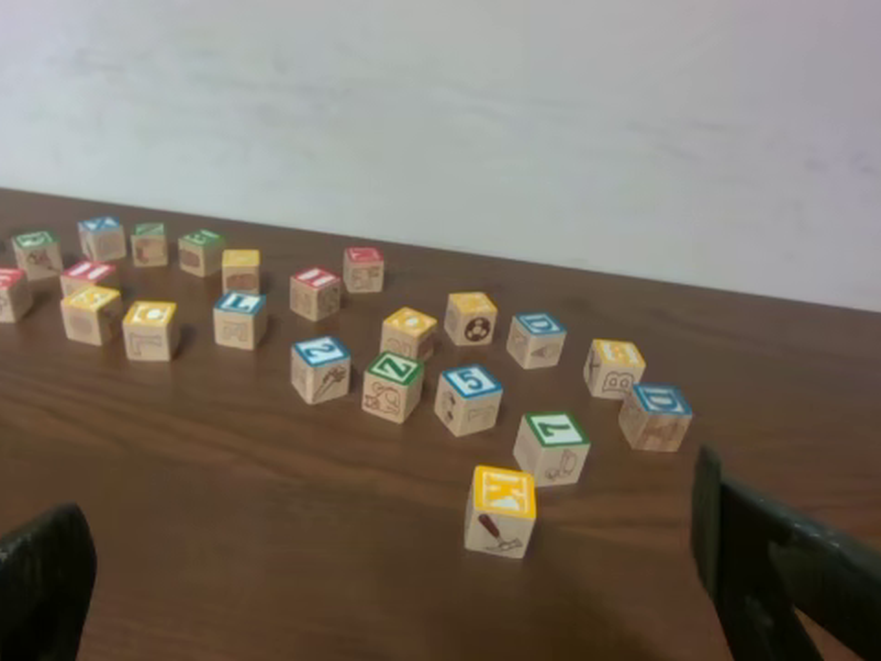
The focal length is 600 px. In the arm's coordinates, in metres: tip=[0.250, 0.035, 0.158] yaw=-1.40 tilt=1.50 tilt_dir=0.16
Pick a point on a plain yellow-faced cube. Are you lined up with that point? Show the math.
Plain yellow-faced cube: at (92, 309)
Where the gripper would land, going straight down: below the picture
Gap right in the picture ≈ -0.187 m
Gap up in the picture ≈ 0.298 m
Picture right, in the arm's axes = (cos(yaw), sin(yaw)) = (cos(-1.40), sin(-1.40)) = (0.170, -0.985)
Picture up, in the arm's axes = (-sin(yaw), cos(yaw)) = (0.985, 0.170)
Move = gap right × picture right + gap up × picture up = -0.187 × (0.170, -0.985) + 0.298 × (0.985, 0.170) = (0.262, 0.235) m
New position = tip + move = (0.250, 0.035) + (0.262, 0.235) = (0.512, 0.270) m
Length of the move = √(0.262² + 0.235²) = 0.352 m
Lined up (within 0.02 m)? 0.352 ≥ 0.02, so no
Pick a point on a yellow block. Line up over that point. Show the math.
Yellow block: at (503, 487)
Where the gripper would land, going straight down: below the picture
Gap right in the picture ≈ 0.075 m
Gap up in the picture ≈ 0.158 m
Picture right, in the arm's axes = (cos(yaw), sin(yaw)) = (cos(-1.40), sin(-1.40)) = (0.170, -0.985)
Picture up, in the arm's axes = (-sin(yaw), cos(yaw)) = (0.985, 0.170)
Move = gap right × picture right + gap up × picture up = 0.075 × (0.170, -0.985) + 0.158 × (0.985, 0.170) = (0.168, -0.047) m
New position = tip + move = (0.250, 0.035) + (0.168, -0.047) = (0.418, -0.012) m
Length of the move = √(0.168² + (-0.047)²) = 0.174 m
Lined up already (within 0.02 m)? 0.174 ≥ 0.02, so no
